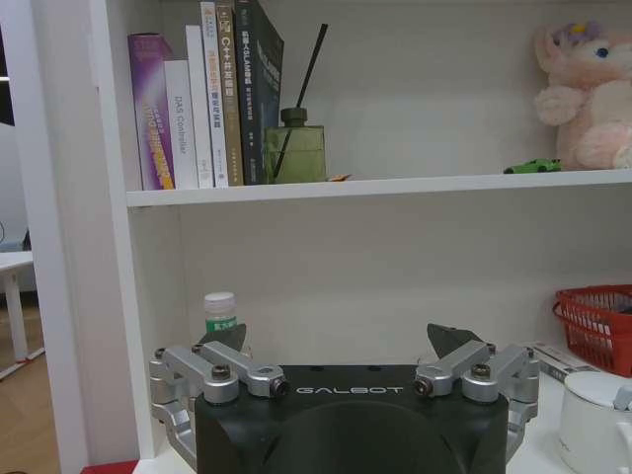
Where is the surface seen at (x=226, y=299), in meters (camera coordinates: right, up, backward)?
(-0.119, -0.075, -0.514)

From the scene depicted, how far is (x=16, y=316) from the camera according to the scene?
8.693 feet

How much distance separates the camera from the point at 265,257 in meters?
0.734

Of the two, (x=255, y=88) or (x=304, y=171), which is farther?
(x=304, y=171)

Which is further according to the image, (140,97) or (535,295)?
(535,295)

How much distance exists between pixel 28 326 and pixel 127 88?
13.025 feet

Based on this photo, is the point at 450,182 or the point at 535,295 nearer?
the point at 450,182

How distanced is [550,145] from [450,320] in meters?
0.396

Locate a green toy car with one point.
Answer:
(529, 166)

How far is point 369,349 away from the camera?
0.773m

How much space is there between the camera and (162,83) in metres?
0.510

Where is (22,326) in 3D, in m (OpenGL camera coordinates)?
(-2.063, -0.588, -2.708)

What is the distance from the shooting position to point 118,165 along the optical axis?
1.508 feet

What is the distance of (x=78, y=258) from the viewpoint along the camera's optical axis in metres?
0.712

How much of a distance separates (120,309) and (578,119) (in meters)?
0.877

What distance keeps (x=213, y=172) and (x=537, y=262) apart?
2.154 ft

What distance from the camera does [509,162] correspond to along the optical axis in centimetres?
73.7

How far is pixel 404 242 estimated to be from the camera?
0.755m
